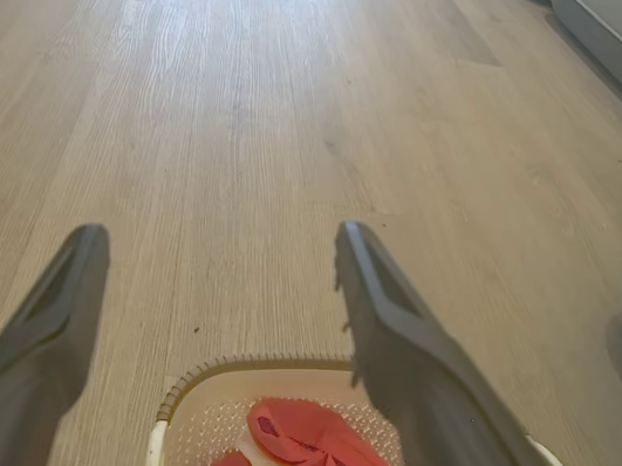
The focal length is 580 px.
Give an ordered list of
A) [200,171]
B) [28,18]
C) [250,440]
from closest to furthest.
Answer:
[250,440]
[200,171]
[28,18]

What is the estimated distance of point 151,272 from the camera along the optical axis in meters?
0.692

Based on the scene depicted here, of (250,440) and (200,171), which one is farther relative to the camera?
(200,171)

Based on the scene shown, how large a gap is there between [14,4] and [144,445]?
3.136ft

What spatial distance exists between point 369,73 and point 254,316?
2.360 ft

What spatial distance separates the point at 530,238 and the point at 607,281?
0.122 metres

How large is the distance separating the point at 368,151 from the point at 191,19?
0.526 m

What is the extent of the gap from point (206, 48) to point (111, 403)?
2.561 feet

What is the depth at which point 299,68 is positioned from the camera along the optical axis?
3.805ft

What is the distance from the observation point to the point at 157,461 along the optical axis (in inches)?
14.90

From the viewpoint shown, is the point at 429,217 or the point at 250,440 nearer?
the point at 250,440

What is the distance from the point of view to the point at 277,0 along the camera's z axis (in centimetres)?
139.0

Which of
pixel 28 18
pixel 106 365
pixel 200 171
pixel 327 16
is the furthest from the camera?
pixel 327 16

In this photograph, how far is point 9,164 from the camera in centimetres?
74.8

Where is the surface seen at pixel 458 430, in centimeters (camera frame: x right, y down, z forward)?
(1.6, 2.2, 7.0)

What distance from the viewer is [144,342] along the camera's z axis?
0.625 m

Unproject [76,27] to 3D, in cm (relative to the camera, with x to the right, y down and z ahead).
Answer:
(-46.8, -41.0, 105.5)

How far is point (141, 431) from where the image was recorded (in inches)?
21.86

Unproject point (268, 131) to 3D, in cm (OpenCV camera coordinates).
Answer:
(-7.4, -17.6, 97.0)

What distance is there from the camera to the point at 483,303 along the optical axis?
0.810 m

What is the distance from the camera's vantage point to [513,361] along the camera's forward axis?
0.753 metres

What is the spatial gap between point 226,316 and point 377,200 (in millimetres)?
343

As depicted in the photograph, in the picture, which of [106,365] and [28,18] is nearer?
[106,365]
